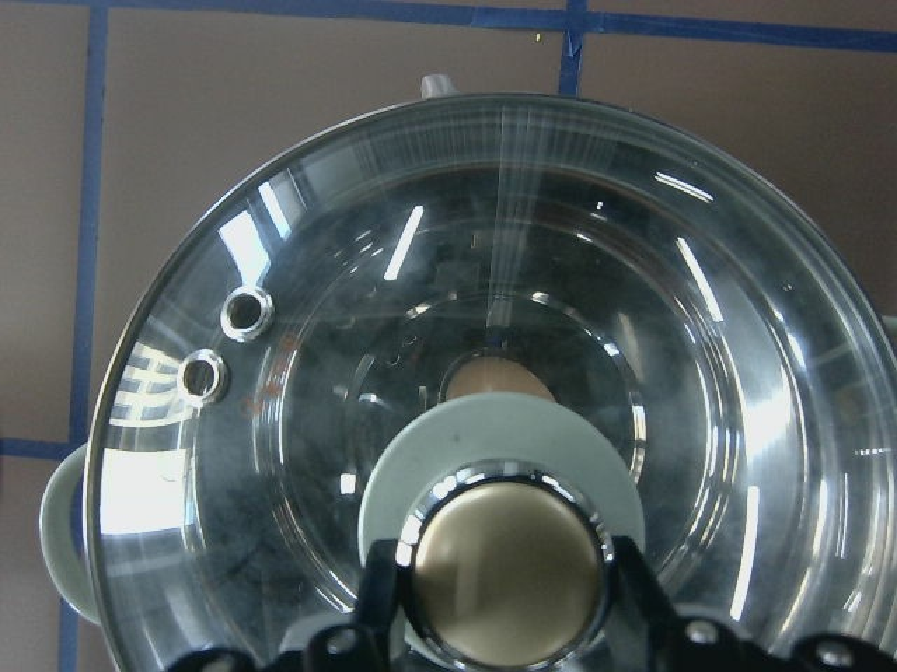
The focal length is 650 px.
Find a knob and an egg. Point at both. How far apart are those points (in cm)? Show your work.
Knob: pixel (503, 567), depth ≈ 13.7 cm
Egg: pixel (491, 380), depth ≈ 27.8 cm
Offset across the image ≈ 2.9 cm
Depth offset = 27.8 - 13.7 = 14.1 cm
Straight-line distance = √(offset across the image² + depth offset²) = √(2.9² + 14.1²) = 14.4 cm
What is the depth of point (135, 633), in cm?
18.9
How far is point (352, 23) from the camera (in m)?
0.321
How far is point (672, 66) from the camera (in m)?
0.314
